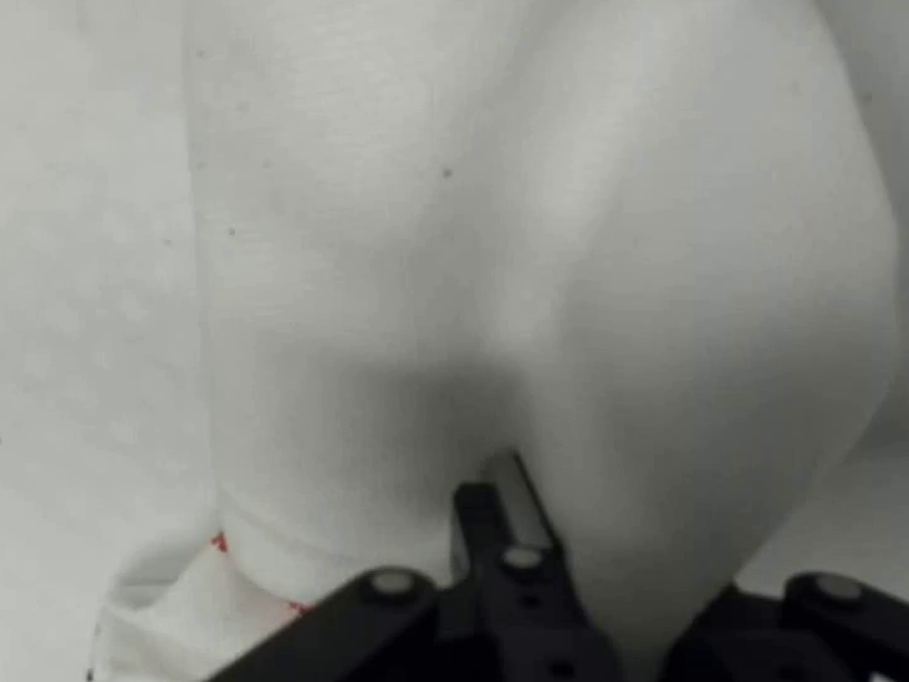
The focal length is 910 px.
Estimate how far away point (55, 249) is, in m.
0.196
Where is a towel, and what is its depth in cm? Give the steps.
Pixel: (351, 196)
Opposite edges: (207, 333), (898, 333)
Apparent size = 898 - 207 = 691 px
Physical size ≈ 12.0 cm
Distance = focal length × physical size / apparent size = 910 × 12.0 / 691 = 15.8 cm
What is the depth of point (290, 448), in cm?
18.2
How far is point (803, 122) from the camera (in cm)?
13.1
